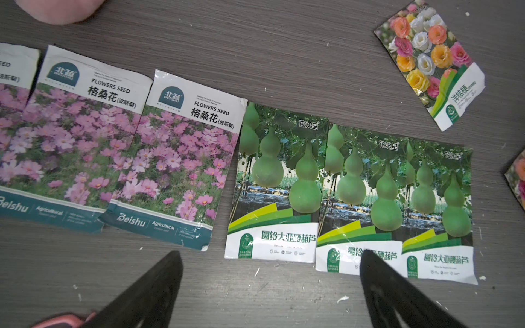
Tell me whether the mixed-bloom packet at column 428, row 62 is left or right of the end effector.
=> The mixed-bloom packet at column 428, row 62? right.
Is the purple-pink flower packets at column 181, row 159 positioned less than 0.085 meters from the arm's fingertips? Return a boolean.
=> false
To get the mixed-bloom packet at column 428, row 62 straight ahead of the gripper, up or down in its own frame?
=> Move the gripper up.
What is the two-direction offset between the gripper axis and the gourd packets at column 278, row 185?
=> Move the gripper 1.4 centimeters to the right and 4.0 centimeters down.
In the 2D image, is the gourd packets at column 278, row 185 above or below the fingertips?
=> The gourd packets at column 278, row 185 appears above the fingertips in the 2D image.
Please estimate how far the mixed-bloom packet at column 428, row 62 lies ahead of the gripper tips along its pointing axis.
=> Something like 24.4 centimeters.
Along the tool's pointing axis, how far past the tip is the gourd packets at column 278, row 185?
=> It's 12.3 centimeters.
